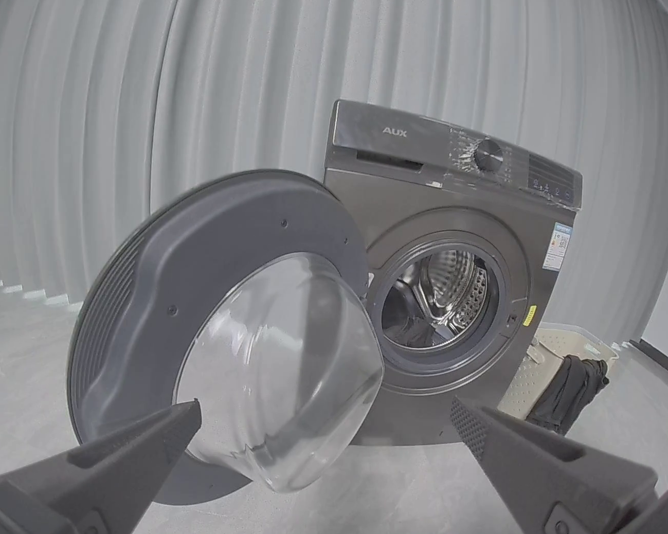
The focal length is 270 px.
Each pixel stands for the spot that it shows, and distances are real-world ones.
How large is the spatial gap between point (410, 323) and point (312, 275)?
50.3cm

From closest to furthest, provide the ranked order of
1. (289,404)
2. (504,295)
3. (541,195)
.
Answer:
(289,404) → (541,195) → (504,295)

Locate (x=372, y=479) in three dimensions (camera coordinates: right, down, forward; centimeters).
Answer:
(10.9, 56.6, 59.1)

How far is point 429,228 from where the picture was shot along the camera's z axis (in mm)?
505

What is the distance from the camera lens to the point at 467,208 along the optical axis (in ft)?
1.605

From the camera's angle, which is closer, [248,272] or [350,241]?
[248,272]

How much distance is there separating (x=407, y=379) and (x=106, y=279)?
0.629 metres

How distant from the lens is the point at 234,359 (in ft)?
0.699

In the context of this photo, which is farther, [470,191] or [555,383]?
[555,383]

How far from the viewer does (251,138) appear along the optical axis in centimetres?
88.9

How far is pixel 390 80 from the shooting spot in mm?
864

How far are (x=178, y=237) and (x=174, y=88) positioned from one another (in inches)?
39.58

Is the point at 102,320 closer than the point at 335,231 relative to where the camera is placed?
Yes

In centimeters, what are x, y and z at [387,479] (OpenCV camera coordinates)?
(15.1, 57.0, 59.5)

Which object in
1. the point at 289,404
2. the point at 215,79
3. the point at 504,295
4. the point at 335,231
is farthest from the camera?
the point at 215,79

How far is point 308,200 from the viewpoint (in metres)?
0.273

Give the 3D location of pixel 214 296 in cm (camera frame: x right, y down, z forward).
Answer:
(-9.9, 2.5, 20.9)

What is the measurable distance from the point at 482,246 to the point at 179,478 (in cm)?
62.5

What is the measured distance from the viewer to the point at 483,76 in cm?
83.2

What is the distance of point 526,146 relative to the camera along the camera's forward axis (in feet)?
3.246

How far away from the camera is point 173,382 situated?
0.191 metres

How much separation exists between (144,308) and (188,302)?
34 mm

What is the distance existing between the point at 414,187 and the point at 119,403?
505 mm
